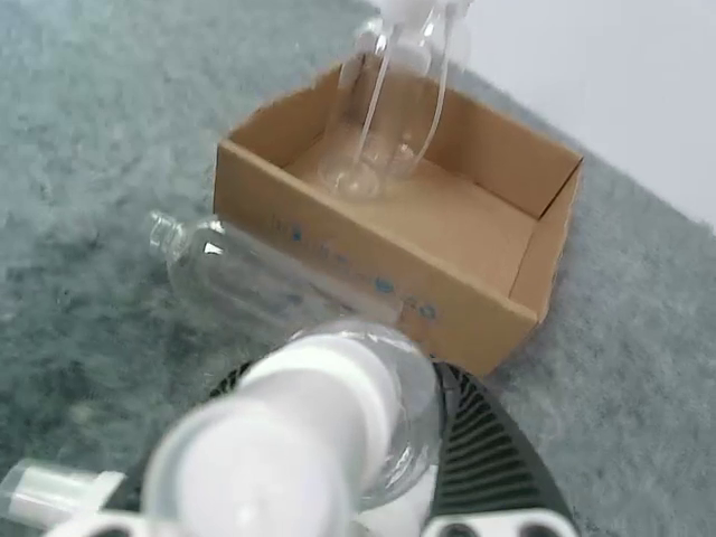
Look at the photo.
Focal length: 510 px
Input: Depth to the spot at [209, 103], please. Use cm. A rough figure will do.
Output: Around 33 cm.
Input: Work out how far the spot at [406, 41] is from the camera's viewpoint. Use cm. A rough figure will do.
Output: Around 27 cm.
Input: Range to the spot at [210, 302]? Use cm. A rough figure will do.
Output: Around 23 cm.
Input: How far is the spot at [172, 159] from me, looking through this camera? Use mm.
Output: Around 287 mm.
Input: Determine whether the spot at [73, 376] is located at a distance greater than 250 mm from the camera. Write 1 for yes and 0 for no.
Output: 0
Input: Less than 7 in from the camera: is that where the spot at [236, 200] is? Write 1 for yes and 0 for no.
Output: 0
